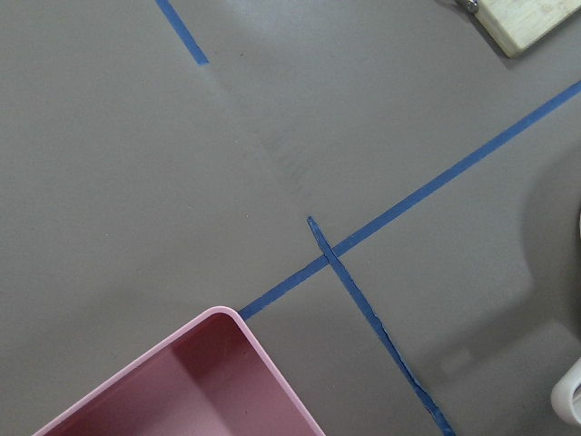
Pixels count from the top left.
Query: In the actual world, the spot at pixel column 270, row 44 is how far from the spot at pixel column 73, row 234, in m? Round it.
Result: approx. 0.24 metres
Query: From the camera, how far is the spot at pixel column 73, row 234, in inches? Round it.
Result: approx. 14 inches
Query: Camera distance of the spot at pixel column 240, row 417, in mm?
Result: approx. 348 millimetres
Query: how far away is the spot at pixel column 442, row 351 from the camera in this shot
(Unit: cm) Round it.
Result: approx. 37 centimetres
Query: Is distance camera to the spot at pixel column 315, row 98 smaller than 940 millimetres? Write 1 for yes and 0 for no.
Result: 1
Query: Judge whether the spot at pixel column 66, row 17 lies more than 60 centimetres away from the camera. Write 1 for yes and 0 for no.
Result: 0
